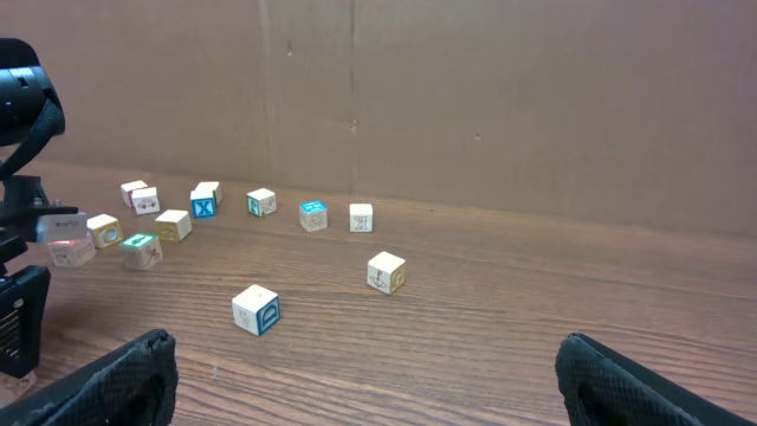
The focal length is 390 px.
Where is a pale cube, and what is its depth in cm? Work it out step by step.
Pixel: (256, 309)
Endpoints: (238, 326), (273, 292)
Apparent size = √((273 − 238)² + (326 − 292)²) = 49 px
Actual size ≈ 4.4 cm
Depth = focal length × actual size ÷ apparent size = 390 × 4.4 ÷ 49 = 35.0 cm
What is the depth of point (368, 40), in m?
0.550
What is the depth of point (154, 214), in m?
0.562
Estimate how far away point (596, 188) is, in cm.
57.0
